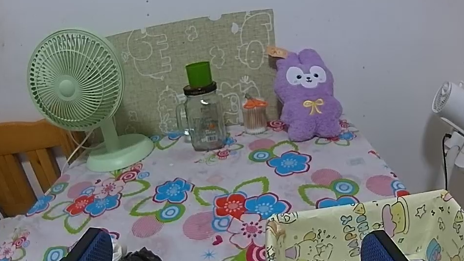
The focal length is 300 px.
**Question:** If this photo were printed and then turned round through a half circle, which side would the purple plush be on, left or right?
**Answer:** left

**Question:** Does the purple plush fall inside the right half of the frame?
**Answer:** yes

